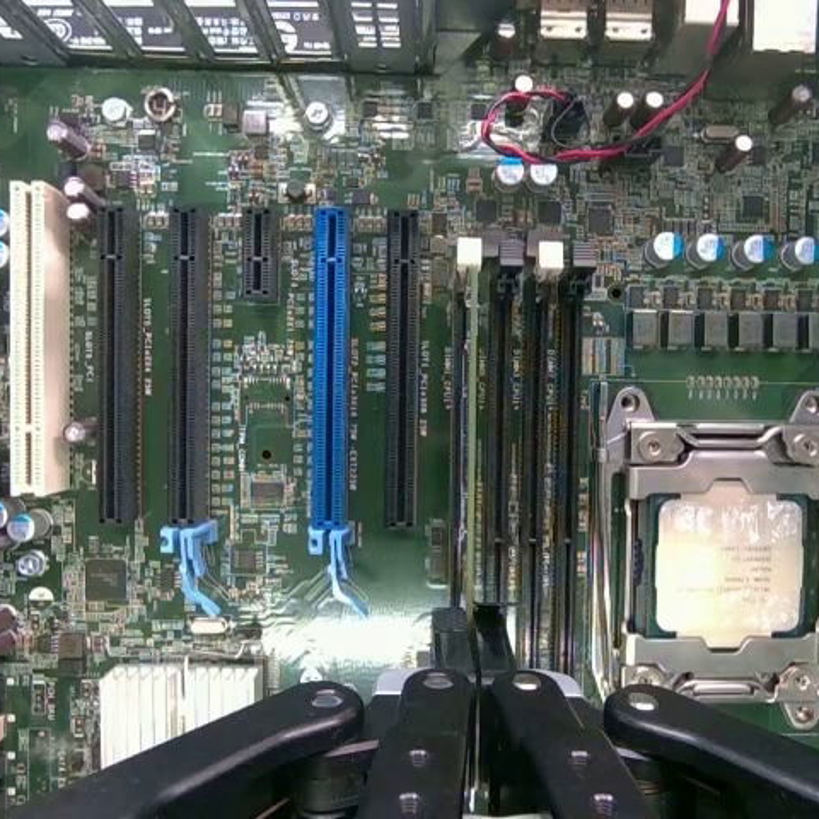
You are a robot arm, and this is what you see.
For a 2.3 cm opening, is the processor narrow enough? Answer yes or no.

no

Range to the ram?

19.6 cm

